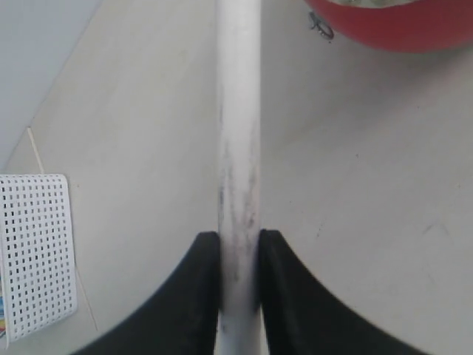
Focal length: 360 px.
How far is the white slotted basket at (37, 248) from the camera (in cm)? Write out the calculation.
Actual span ≈ 19.3 cm
Edge pixels: (38, 174), (38, 329)
Span in the image = 329 - 174 = 155 px
Distance = focal length * actual span / span in the image = 360 * 19.3 / 155 = 44.8 cm
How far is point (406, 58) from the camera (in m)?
0.233
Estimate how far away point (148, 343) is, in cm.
6.1
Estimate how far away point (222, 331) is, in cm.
10.9
